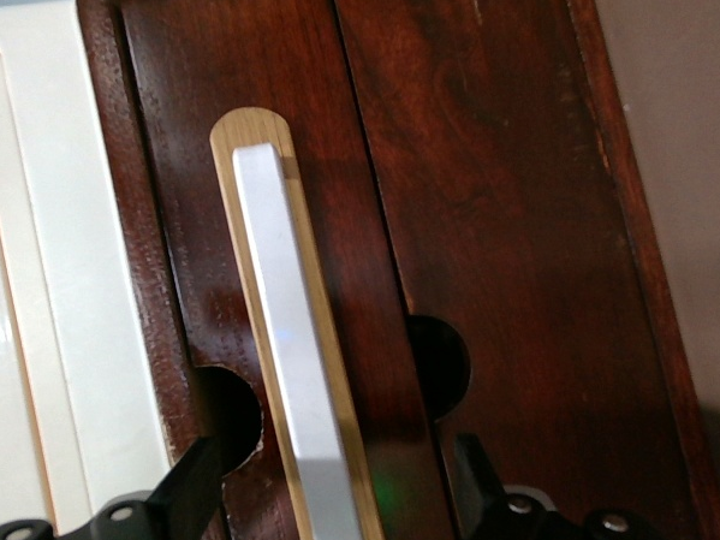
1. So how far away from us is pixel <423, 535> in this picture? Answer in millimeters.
approximately 169 mm
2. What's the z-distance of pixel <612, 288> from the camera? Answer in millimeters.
approximately 184 mm
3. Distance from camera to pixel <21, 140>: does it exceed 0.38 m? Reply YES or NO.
NO
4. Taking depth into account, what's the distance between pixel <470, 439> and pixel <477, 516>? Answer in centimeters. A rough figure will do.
approximately 3 cm
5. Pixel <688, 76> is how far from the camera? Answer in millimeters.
approximately 158 mm
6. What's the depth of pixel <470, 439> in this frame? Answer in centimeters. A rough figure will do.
approximately 14 cm
